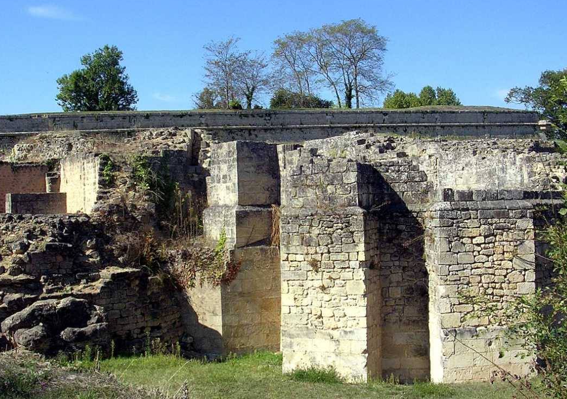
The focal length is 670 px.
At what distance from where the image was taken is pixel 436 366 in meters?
9.41

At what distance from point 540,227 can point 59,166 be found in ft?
36.7

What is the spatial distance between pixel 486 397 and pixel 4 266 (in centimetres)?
758

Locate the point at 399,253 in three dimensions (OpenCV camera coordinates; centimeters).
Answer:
(173, 80, 990)

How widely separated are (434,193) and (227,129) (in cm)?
1687

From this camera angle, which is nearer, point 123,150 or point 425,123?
point 123,150

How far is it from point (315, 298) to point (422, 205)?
2099 millimetres

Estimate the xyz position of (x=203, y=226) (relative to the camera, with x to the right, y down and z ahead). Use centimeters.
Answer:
(-150, 51, 1264)

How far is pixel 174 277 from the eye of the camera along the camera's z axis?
11.9m

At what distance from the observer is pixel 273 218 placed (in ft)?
38.9

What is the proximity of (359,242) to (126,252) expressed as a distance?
15.0ft

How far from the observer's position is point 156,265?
39.4ft

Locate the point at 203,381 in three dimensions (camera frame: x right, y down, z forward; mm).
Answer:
(-1121, 2559, 9398)

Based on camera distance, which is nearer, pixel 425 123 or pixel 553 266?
pixel 553 266

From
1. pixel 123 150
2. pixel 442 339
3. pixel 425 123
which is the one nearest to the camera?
pixel 442 339

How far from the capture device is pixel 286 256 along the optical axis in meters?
9.91

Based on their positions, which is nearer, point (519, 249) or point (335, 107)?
point (519, 249)

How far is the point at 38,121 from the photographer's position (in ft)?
78.8

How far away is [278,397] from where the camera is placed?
8669 mm

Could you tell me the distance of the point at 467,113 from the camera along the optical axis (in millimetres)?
28356

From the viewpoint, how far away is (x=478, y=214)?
30.3ft

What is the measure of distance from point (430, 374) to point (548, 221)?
2.81m

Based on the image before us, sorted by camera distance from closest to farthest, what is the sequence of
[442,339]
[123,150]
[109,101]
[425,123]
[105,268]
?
1. [442,339]
2. [105,268]
3. [123,150]
4. [425,123]
5. [109,101]
